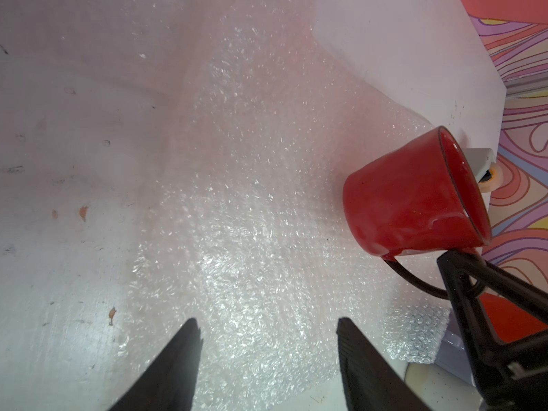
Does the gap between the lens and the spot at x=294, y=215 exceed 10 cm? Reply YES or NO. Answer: YES
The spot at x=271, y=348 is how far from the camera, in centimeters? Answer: 22.0
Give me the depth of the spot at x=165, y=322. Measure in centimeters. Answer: 16.0
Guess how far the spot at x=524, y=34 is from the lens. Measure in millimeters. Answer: 486
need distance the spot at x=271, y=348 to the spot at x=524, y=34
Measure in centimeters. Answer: 74.1
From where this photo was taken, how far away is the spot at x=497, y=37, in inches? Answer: 19.8
